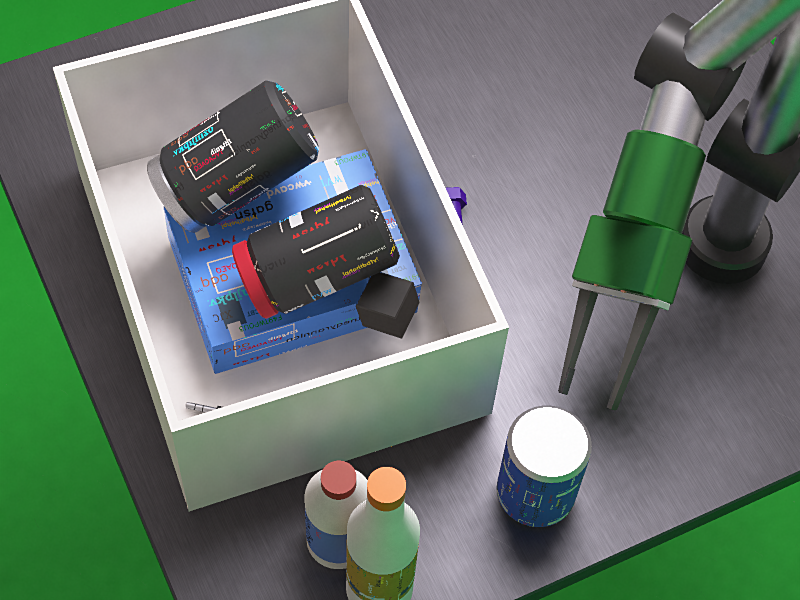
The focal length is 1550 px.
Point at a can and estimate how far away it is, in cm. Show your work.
Position in the image: (543, 465)
Endpoints: (503, 453), (582, 479)
Apparent size = sqrt((582 - 503)^2 + (479 - 453)^2) = 83 px
Actual size: about 7.2 cm
Distance from the camera = focal length * actual size / apparent size = 1550 * 7.2 / 83 = 134.5 cm
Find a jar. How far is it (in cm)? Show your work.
Position in the image: (315, 252)
Endpoints: (243, 284), (385, 221)
Apparent size = sqrt((385 - 243)^2 + (284 - 221)^2) = 155 px
Actual size: about 13.8 cm
Distance from the camera = focal length * actual size / apparent size = 1550 * 13.8 / 155 = 138.0 cm
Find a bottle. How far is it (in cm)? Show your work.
Position in the image: (382, 541)
Endpoints: (347, 533), (419, 533)
Apparent size = 419 - 347 = 72 px
Actual size: about 5.8 cm
Distance from the camera = focal length * actual size / apparent size = 1550 * 5.8 / 72 = 124.9 cm
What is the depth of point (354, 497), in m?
1.306
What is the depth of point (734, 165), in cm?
142.2
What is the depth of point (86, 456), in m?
2.466
